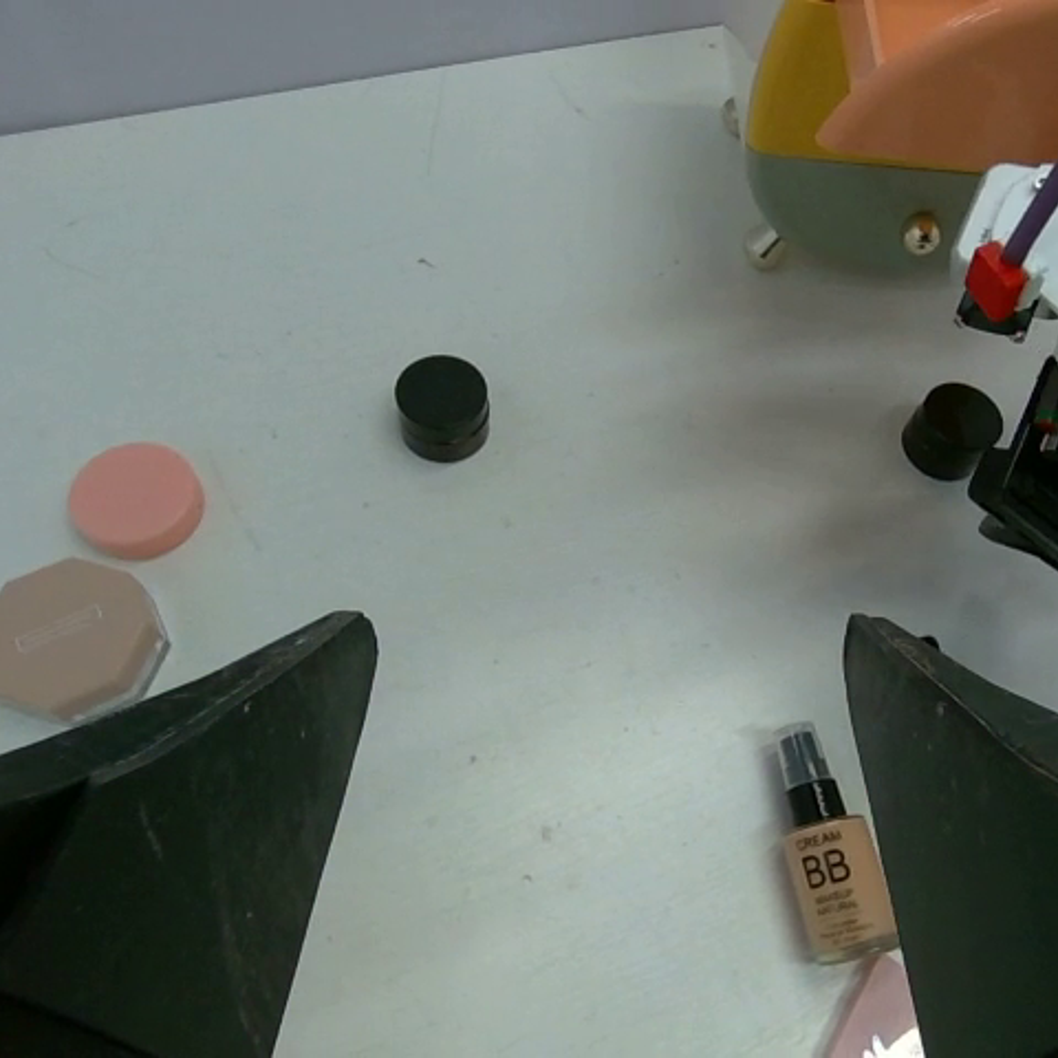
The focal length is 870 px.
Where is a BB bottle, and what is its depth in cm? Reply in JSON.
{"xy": [829, 865], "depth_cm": 34.6}
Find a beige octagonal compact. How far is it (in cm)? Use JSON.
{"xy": [69, 635], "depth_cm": 35.1}
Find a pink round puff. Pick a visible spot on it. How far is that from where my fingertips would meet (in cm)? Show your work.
Where the fingertips would meet: at (604, 635), depth ~ 14.9 cm
Pink round puff: at (137, 499), depth ~ 39.7 cm
Forward = object depth - fingertip depth = 39.7 - 14.9 = 24.8 cm
Right of the fingertips ~ -22.5 cm
Down from the fingertips ~ -3.4 cm
Straight-line distance = sqrt(forward**2 + right**2 + down**2) = sqrt(24.8**2 + (-22.5)**2 + (-3.4)**2) = 33.7 cm
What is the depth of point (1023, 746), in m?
0.088
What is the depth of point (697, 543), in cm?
44.4
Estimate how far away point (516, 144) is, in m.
0.564
